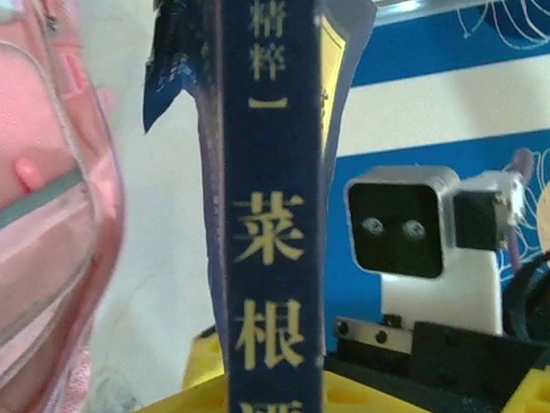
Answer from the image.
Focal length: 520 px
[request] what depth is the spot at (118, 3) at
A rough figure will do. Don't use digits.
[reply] Fifty-six centimetres.
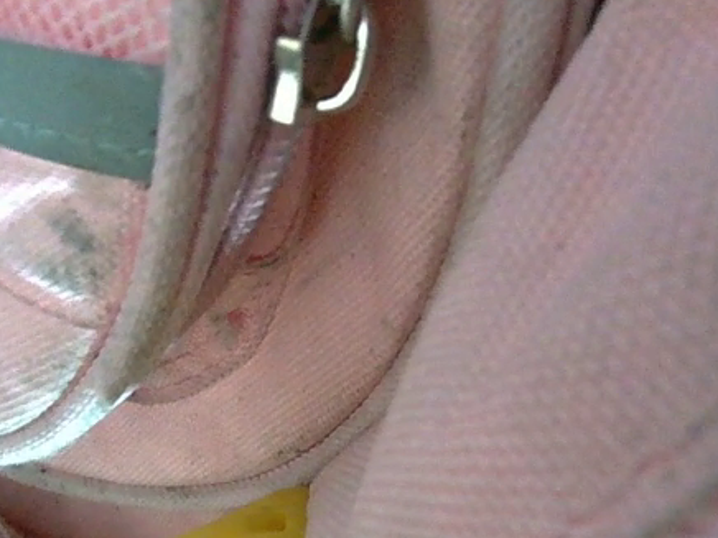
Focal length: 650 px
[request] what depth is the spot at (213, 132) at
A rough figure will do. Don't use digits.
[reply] Seven centimetres.
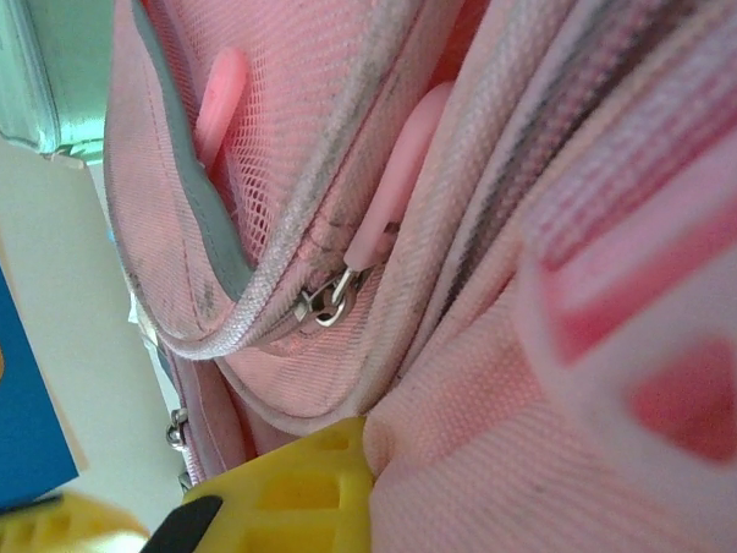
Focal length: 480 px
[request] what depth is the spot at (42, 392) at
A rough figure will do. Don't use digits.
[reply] Sixty-six centimetres.
